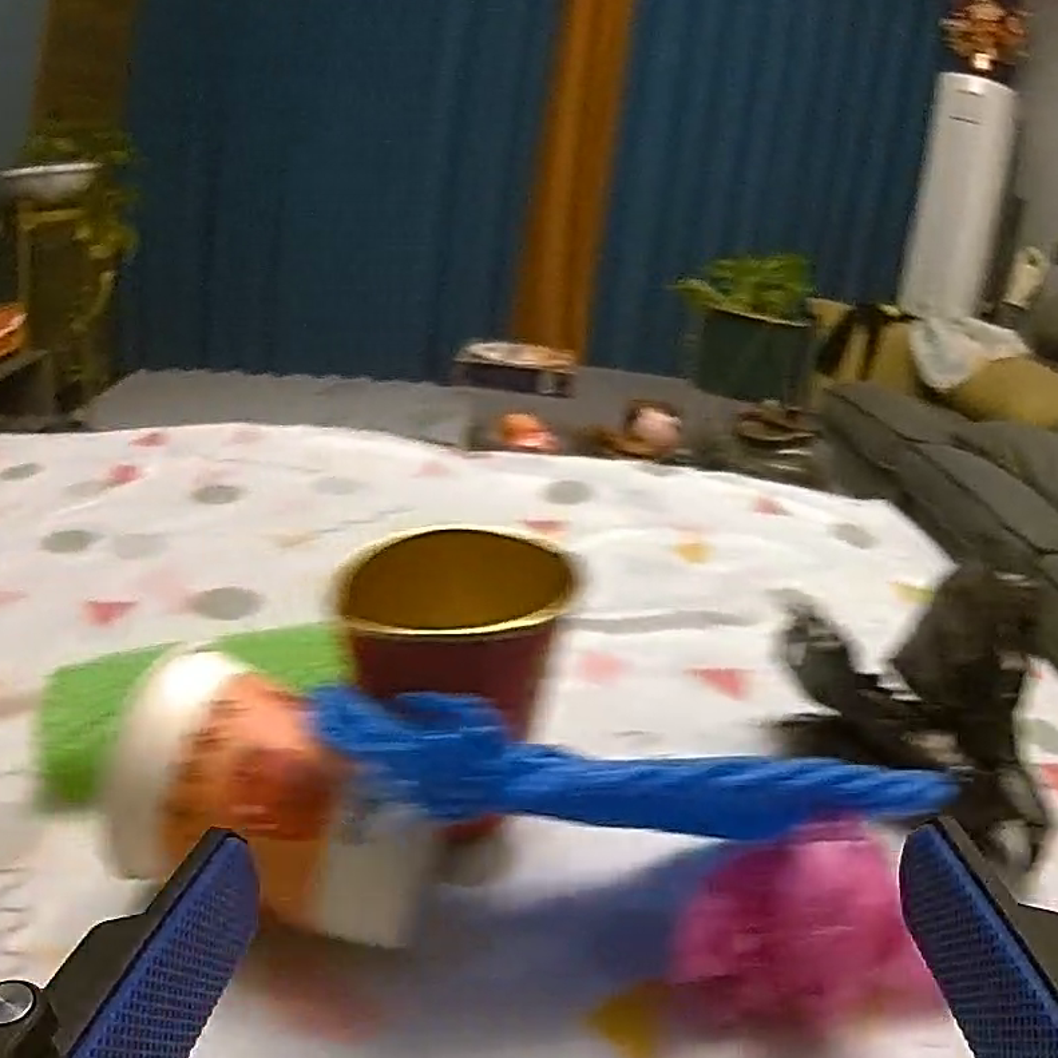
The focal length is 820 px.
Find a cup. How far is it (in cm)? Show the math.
Pixel: (444, 607)
Endpoints: (336, 582), (551, 646)
Size in the image = sqrt((551 - 336)^2 + (646 - 582)^2) = 224 px
Physical size: about 6.5 cm
Distance = focal length * physical size / size in the image = 820 * 6.5 / 224 = 23.8 cm
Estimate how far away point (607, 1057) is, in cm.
19.0
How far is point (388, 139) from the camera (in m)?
2.672
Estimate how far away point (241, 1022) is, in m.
0.179
